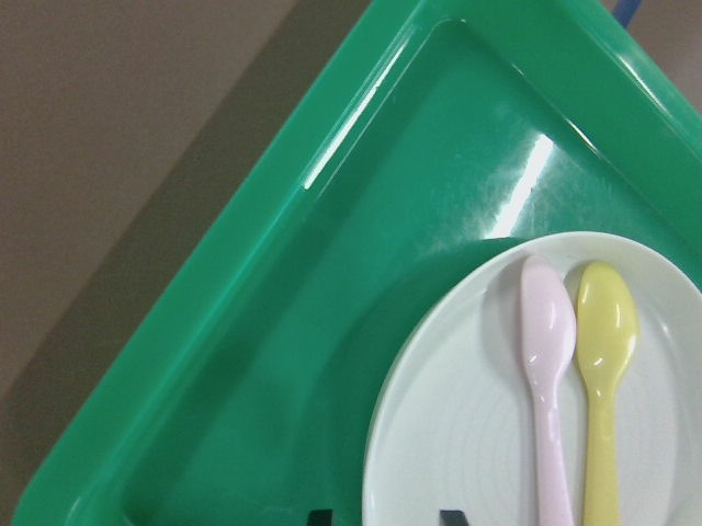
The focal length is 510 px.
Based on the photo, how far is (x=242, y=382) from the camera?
0.576 feet

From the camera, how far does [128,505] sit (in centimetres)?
16.2

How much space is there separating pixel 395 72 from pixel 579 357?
0.453 ft

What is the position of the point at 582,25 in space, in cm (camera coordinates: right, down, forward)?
(8.5, -8.9, 18.8)

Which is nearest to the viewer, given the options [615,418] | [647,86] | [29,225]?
[29,225]

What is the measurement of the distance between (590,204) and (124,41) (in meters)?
0.20

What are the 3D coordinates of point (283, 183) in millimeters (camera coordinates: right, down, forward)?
(-20, -24, 150)

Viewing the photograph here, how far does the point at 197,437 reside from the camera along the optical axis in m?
0.17

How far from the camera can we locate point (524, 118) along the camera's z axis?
0.22m

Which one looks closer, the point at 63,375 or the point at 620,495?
the point at 63,375

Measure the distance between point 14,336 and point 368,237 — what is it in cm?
11.9

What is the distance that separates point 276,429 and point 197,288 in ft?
0.22

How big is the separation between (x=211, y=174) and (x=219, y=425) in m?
0.09

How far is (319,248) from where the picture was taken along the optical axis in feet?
0.61

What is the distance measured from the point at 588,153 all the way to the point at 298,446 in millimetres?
176

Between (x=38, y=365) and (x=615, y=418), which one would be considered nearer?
(x=38, y=365)

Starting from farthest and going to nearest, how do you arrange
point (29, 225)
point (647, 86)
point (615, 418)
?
point (615, 418) > point (647, 86) > point (29, 225)

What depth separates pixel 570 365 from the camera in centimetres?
21.4

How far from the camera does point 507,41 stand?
8.11 inches

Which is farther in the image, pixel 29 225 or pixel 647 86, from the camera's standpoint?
pixel 647 86

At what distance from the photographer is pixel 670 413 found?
0.23m

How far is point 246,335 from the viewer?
0.578ft

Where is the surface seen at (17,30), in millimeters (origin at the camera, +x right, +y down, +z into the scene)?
(-103, -72, 155)
